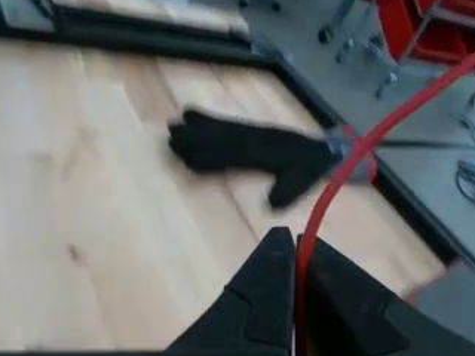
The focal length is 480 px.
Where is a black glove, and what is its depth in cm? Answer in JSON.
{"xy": [215, 144], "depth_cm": 42.5}
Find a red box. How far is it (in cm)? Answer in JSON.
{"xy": [441, 48], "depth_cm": 307.3}
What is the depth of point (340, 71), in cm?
307.5
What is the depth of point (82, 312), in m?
0.271
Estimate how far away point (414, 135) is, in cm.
272.3
